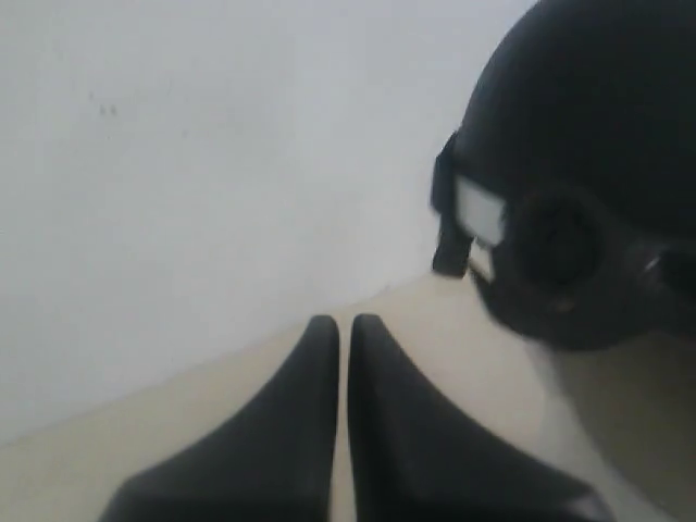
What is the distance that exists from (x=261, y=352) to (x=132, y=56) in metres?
0.402

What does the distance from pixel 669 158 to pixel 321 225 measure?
1.784 ft

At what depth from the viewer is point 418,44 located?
667mm

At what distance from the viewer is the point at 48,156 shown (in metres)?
0.556

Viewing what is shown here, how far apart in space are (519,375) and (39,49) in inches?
23.79

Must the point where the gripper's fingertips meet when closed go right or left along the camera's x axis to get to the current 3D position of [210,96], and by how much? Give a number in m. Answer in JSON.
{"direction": "left", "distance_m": 0.152}

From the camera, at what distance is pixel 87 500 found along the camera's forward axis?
549 millimetres

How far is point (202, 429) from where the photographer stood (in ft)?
2.025

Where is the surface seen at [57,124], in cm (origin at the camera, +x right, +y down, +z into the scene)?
(-29.3, -11.4, 54.9)

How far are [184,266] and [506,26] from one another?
0.509 metres

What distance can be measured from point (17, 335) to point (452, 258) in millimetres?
524

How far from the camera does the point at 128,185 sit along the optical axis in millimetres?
599

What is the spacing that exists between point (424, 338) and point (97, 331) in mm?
404

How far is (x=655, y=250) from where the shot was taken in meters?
0.203

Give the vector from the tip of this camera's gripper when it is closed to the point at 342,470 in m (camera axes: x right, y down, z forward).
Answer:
(-0.006, 0.199, 0.413)

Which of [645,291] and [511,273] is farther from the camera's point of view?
[511,273]

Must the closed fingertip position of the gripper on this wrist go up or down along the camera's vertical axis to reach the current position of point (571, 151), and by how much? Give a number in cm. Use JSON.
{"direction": "up", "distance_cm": 6.7}

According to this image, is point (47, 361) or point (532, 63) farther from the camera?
point (47, 361)

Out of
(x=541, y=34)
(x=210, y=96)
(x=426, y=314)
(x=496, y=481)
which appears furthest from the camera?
(x=426, y=314)

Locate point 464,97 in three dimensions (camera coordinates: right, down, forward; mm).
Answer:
(159, -187, 720)

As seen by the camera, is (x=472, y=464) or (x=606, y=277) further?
(x=606, y=277)

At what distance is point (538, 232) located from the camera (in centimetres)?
23.4

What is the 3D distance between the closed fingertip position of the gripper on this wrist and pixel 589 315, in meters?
0.140

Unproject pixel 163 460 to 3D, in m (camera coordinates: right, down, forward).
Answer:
(-0.197, 0.241, 0.583)

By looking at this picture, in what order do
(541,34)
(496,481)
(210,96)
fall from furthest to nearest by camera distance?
(210,96), (541,34), (496,481)

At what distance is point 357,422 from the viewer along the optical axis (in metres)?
0.099

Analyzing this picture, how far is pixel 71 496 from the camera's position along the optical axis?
557 mm
